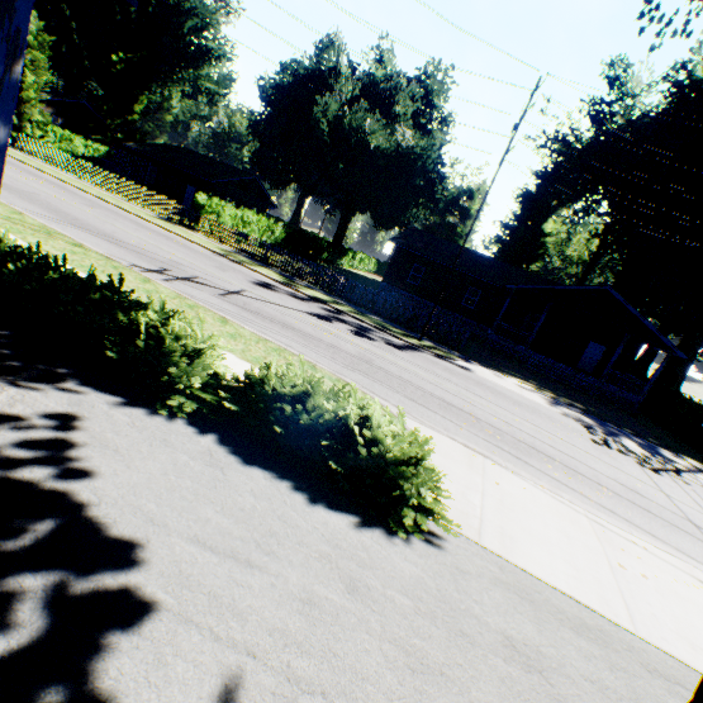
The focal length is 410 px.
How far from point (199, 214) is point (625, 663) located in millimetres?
26834

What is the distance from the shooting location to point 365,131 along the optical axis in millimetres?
35408

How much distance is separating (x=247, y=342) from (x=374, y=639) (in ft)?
22.9

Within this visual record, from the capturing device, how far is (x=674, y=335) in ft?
203

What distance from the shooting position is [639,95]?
44889 mm

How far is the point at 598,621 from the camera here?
5201 mm

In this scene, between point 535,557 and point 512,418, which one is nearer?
point 535,557

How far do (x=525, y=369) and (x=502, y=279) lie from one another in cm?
970

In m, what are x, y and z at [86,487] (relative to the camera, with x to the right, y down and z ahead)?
(-2.60, 1.33, 3.97)

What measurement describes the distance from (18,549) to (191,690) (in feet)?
5.74

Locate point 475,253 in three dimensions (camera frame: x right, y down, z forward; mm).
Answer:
(11311, -8936, 36931)

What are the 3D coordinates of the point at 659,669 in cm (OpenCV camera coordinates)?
(359, 370, 482)

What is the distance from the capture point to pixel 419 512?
18.0 ft

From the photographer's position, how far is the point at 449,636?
13.3 feet

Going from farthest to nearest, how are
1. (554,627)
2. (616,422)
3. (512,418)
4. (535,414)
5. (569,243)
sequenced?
(569,243), (616,422), (535,414), (512,418), (554,627)

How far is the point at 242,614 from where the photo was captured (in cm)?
340

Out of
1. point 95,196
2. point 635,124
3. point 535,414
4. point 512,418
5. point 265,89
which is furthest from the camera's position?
point 265,89

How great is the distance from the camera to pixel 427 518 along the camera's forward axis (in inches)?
214

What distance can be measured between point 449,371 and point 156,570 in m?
13.6

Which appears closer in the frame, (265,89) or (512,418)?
(512,418)

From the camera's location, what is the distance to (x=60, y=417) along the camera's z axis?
4.74 meters

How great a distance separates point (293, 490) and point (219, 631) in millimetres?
2059

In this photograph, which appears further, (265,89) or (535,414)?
(265,89)
